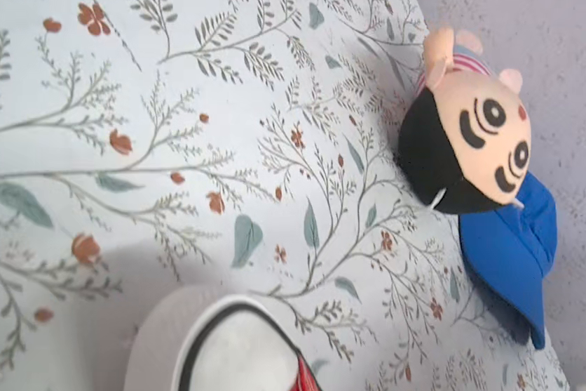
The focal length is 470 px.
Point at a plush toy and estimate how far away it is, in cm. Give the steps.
Location: (465, 133)
Endpoints: (409, 109), (529, 142)
Size in the image = sqrt((529 - 409)^2 + (142 - 109)^2) = 124 px
True size: about 10.3 cm
Distance = focal length * true size / size in the image = 470 * 10.3 / 124 = 39.0 cm
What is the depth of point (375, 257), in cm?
32.6
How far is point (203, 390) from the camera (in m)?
0.155
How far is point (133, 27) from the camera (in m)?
0.234
